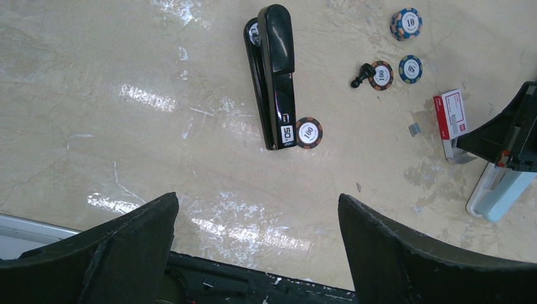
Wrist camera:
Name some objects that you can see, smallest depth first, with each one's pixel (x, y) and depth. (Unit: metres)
black stapler: [268, 38], 0.256 m
poker chip: [309, 130], 0.342 m
black chess pawn: [366, 70], 0.346 m
poker chip: [406, 24], 0.357 m
poker chip: [383, 78], 0.368 m
poker chip: [411, 68], 0.380 m
red and white box: [449, 106], 0.391 m

